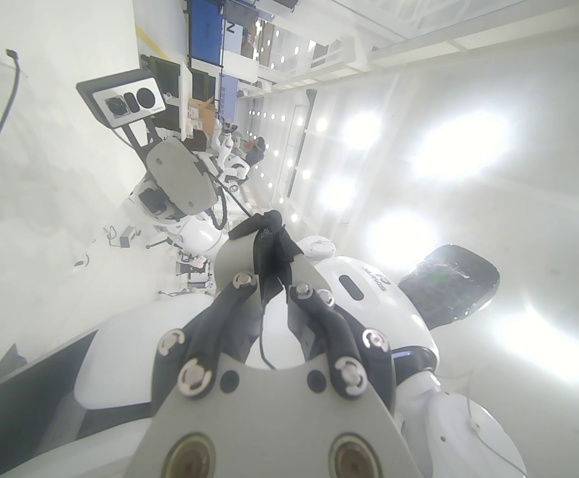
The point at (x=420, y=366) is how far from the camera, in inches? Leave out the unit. 14.1
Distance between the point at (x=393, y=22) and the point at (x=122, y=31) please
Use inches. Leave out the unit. 219.3
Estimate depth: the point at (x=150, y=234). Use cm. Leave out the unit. 304.9
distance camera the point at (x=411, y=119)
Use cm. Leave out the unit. 375.7
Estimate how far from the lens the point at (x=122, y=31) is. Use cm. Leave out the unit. 43.3
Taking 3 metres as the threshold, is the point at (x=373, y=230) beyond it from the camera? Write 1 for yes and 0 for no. 1
